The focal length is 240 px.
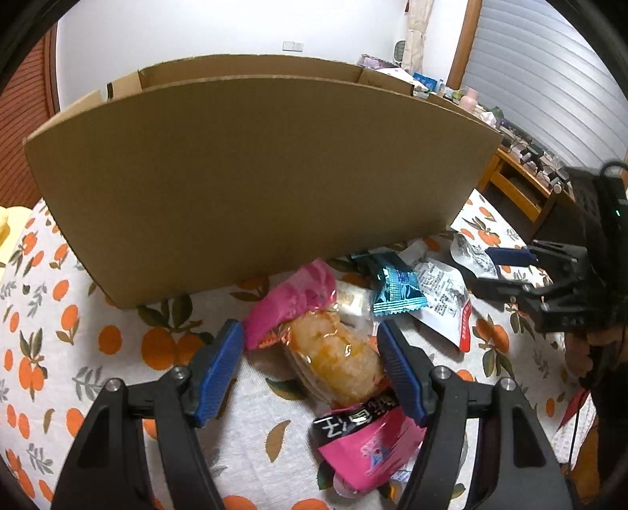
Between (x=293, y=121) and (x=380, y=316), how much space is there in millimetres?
122

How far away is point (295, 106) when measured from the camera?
0.251 ft

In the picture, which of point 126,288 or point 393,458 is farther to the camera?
point 126,288

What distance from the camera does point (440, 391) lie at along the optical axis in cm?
6.5

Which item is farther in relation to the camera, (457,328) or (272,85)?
(457,328)

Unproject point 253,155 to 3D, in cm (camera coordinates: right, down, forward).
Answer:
(-2.3, -3.9, 8.7)

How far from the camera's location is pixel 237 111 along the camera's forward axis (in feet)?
0.23

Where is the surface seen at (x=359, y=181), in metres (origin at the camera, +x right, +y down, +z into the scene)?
(0.024, -0.039, 0.123)

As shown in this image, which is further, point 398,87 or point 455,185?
point 398,87

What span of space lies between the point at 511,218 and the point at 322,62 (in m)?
1.45

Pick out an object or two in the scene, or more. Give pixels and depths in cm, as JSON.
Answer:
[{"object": "cardboard box", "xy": [254, 175], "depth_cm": 9.5}, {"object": "white-and-red pouch", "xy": [444, 302], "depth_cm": 14.8}, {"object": "teal candy pack", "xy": [397, 286], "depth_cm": 14.4}]

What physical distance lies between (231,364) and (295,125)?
0.332ft

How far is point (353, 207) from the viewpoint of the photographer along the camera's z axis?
0.14 m

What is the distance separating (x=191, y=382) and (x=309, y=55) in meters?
2.21

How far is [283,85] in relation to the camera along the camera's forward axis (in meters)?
0.07

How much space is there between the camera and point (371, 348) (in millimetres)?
107

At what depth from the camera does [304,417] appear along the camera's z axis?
10.5cm

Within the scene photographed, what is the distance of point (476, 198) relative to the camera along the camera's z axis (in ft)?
1.01
